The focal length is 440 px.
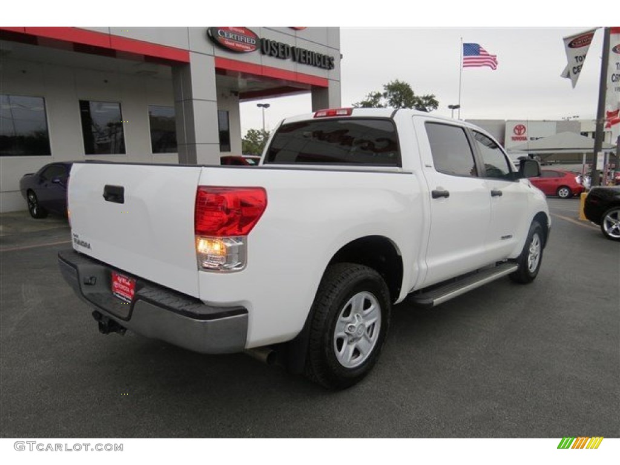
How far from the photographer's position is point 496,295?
202 inches

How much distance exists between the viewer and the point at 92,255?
3.09m

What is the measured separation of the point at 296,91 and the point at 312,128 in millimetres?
13939

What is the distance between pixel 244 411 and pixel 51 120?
1299 cm

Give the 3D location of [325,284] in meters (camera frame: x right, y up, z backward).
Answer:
(0.10, -0.32, -2.72)

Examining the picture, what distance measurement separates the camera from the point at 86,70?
13.3 metres

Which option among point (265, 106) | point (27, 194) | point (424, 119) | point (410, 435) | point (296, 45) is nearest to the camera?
point (410, 435)

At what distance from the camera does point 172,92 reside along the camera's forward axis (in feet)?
52.0

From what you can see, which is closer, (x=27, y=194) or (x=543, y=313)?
(x=543, y=313)

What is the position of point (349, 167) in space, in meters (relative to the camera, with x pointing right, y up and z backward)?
(0.30, 0.49, -3.36)

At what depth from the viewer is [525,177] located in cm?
494

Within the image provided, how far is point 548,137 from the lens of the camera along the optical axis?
34406 millimetres

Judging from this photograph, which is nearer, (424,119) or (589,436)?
(589,436)

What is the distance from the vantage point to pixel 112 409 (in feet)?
9.05

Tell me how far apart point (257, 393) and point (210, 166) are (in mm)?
1604

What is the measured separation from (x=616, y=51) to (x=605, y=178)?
11.7 feet

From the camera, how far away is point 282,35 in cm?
1341

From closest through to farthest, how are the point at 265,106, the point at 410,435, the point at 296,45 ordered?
the point at 410,435
the point at 296,45
the point at 265,106

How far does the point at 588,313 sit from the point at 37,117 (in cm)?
1388

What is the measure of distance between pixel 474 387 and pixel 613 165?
2359 cm

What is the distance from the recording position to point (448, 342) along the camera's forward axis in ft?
12.4

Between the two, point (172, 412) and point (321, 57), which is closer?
point (172, 412)

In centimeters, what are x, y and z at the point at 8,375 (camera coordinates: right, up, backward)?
(-217, -103, -317)
